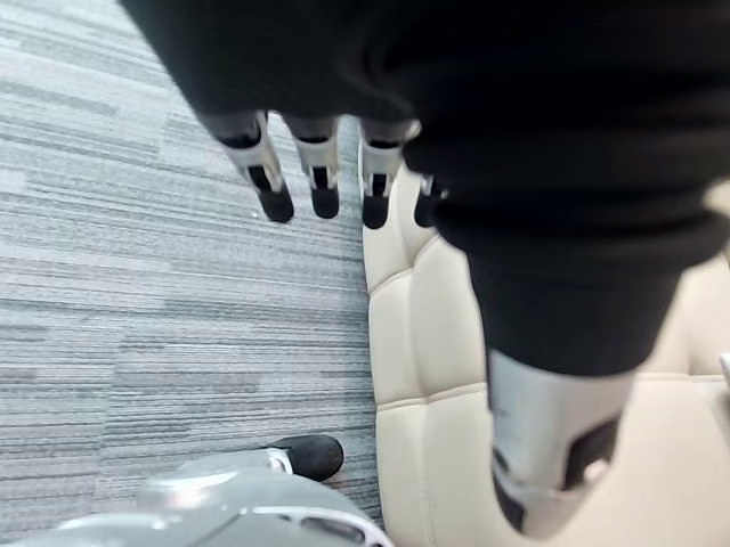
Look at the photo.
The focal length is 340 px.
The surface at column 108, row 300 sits 21 in from the camera.
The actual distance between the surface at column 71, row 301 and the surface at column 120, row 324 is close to 3 in.
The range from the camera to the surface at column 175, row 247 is 23 in.
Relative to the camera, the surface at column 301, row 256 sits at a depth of 27 in.
